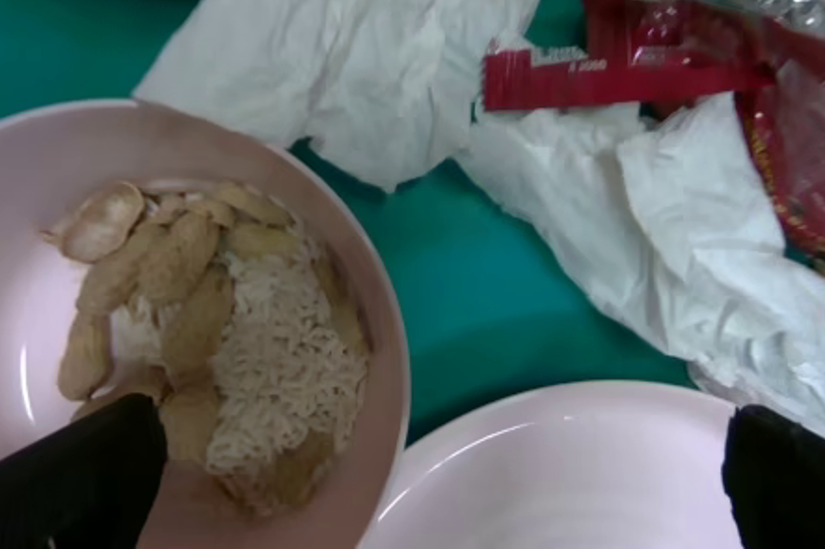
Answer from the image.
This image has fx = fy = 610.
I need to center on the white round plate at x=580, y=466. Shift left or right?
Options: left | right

right

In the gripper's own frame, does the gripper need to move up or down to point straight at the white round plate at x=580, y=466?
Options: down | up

down

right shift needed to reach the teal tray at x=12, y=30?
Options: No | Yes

No

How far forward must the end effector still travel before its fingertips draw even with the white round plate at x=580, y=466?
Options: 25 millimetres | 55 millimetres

55 millimetres

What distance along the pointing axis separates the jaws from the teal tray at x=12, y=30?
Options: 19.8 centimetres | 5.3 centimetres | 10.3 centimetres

10.3 centimetres

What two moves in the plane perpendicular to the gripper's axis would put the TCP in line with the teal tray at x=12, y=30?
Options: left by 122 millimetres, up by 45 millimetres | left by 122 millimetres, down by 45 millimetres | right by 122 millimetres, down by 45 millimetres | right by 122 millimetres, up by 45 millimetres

left by 122 millimetres, up by 45 millimetres

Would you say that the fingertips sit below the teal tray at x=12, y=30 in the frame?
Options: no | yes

yes

